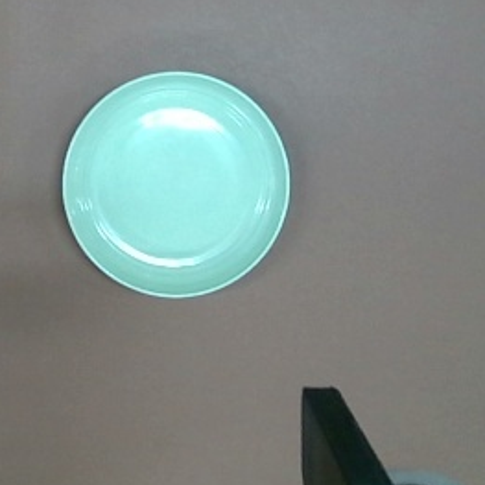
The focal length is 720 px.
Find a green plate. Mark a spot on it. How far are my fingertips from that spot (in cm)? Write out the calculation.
Where the fingertips would meet: at (91, 402), depth ≈ 16.4 cm
Green plate: at (177, 172), depth ≈ 64.2 cm
Ahead = object depth - fingertip depth = 64.2 - 16.4 = 47.8 cm
Right of the fingertips ≈ 4.6 cm
Down from the fingertips ≈ -3.3 cm
Distance = sqrt(ahead^2 + right^2 + down^2) = sqrt(47.8^2 + 4.6^2 + (-3.3)^2) = 48.1 cm
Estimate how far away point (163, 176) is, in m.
0.64
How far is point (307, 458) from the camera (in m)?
0.14
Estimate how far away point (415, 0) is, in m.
0.64
